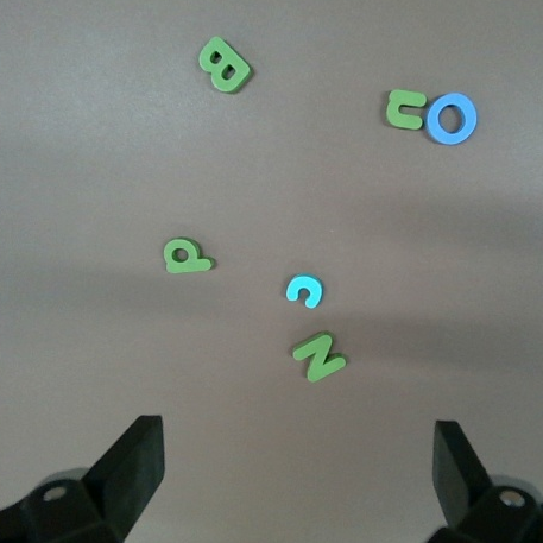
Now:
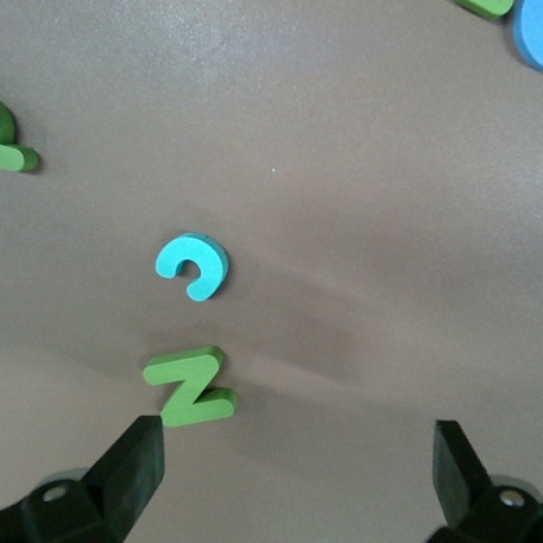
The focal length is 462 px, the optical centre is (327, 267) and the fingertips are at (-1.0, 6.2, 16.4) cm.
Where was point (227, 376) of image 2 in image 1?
[337, 346]
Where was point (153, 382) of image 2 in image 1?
[299, 358]
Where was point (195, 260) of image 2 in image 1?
[306, 287]
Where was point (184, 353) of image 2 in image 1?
[312, 338]
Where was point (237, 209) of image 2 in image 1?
[318, 255]
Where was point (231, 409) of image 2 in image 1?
[344, 362]
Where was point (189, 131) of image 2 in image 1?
[285, 223]
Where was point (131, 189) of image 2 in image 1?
[263, 261]
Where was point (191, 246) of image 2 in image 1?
[302, 280]
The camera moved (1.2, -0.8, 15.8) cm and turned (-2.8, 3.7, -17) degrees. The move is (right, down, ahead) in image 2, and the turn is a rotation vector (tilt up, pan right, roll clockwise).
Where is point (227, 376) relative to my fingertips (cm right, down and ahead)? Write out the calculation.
Same point in image 1: (337, 346)
Lens distortion: small
With the camera's turn undone = (337, 346) rotated by (2.8, -3.7, 17) degrees = (287, 318)
Disparity in x = 287 - 227 = 60 px
Pixels from centre = 287 - 327 = -40 px
Depth = (focal length * move right - pixels from centre * move ahead) / disparity = (462 * 1.2 - (-40) * 15.8) / 60 = (554.4 - (-632)) / 60 = 1186.4 / 60 = 19.8 cm
Right of the camera = (x - centre x) * depth / focal length = (227 - 327) * 19.8 / 462 = -4.3 cm
Down from the camera = (y - centre y) * depth / focal length = (376 - 267) * 19.8 / 462 = 4.7 cm
Offset = (right, down, depth) - fingertips = (-4.3, 4.7, 19.8) - (-1.0, 6.2, 16.4) = (-3.3, -1.5, 3.4) cm
Between the fingers? no
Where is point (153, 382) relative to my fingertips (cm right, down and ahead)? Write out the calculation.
Same point in image 1: (299, 358)
Lens distortion: small
With the camera's turn undone = (299, 358) rotated by (2.8, -3.7, 17) degrees = (248, 319)
Disparity in x = 248 - 153 = 95 px
Pixels from centre = 248 - 327 = -79 px
Depth = (focal length * move right - pixels from centre * move ahead) / disparity = (462 * 1.2 - (-79) * 15.8) / 95 = (554.4 - (-1248.2)) / 95 = 1802.6 / 95 = 19.0 cm
Right of the camera = (x - centre x) * depth / focal length = (153 - 327) * 19.0 / 462 = -7.2 cm
Down from the camera = (y - centre y) * depth / focal length = (382 - 267) * 19.0 / 462 = 4.7 cm
Offset = (right, down, depth) - fingertips = (-7.2, 4.7, 19.0) - (-1.0, 6.2, 16.4) = (-6.2, -1.5, 2.6) cm
Between the fingers? no
